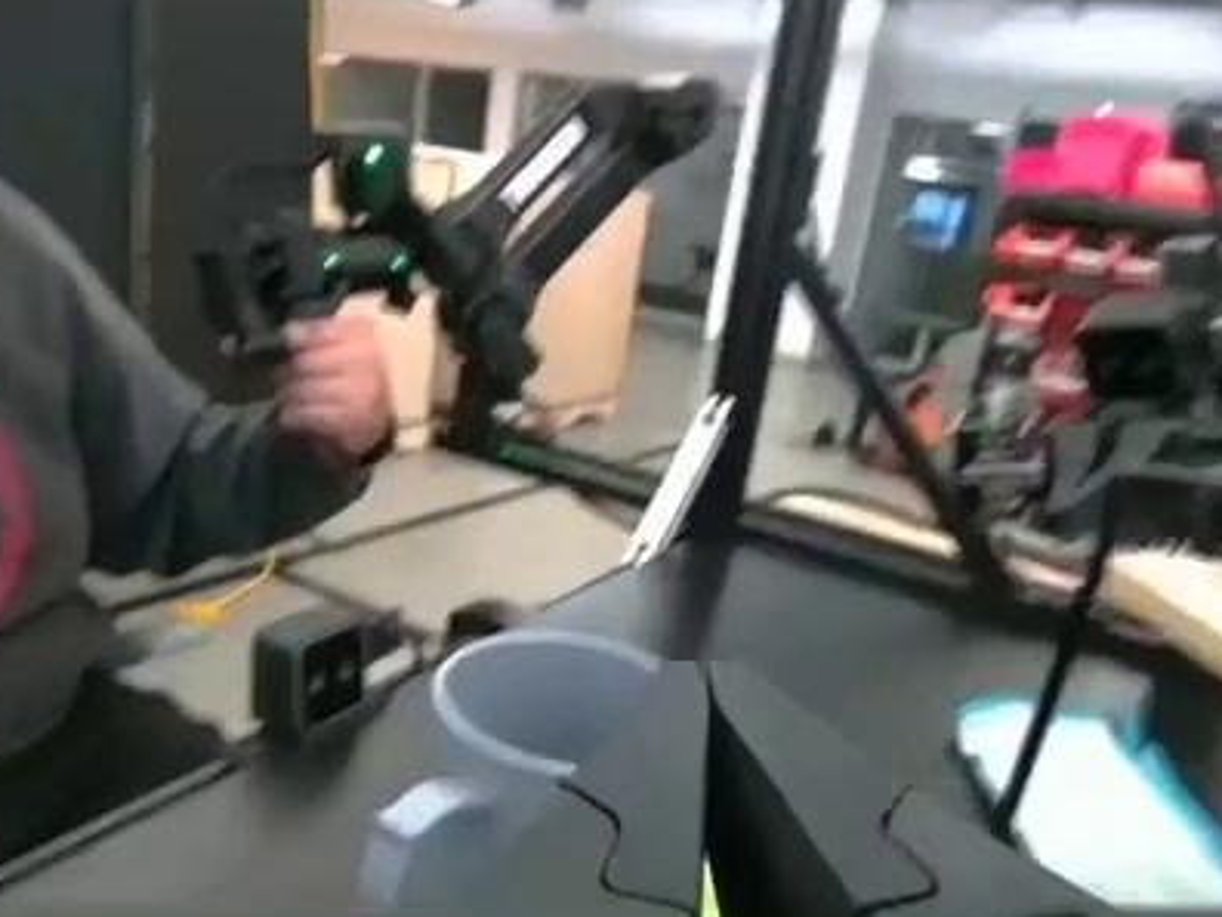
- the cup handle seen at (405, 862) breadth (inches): 1.5
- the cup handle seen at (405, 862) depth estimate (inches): 10.5
